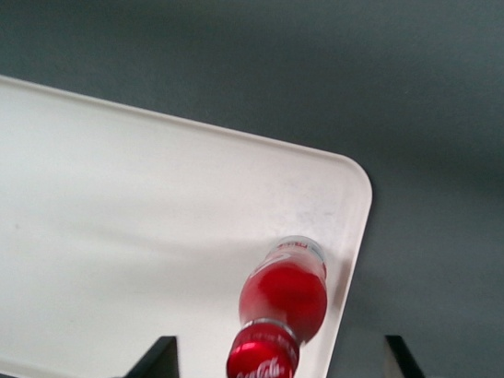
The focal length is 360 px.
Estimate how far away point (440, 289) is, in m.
0.316
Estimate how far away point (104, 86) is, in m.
0.309
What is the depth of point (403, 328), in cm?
32.1
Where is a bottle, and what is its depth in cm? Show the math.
Location: (283, 299)
Edges: (240, 299), (313, 336)
Apparent size = √((313 - 240)² + (336 - 299)²) = 82 px
True size ≈ 4.7 cm
Depth = focal length · true size / apparent size = 360 · 4.7 / 82 = 20.6 cm
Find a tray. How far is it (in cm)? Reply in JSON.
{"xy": [140, 218], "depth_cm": 31.9}
